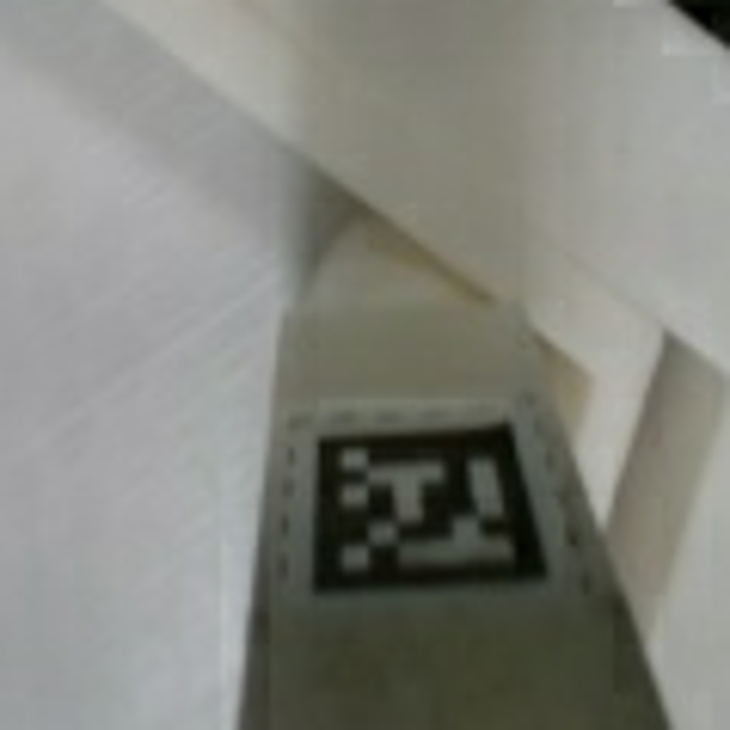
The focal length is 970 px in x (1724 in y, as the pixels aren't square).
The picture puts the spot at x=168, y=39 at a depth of 117 millimeters.
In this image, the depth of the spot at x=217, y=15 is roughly 116 millimeters.
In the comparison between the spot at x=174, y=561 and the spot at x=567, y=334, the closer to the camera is the spot at x=567, y=334.
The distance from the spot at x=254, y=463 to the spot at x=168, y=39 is 49 millimeters.
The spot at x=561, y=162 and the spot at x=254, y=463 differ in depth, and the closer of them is the spot at x=561, y=162.
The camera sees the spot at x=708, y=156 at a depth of 119 millimeters.
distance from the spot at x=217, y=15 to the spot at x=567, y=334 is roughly 49 millimeters
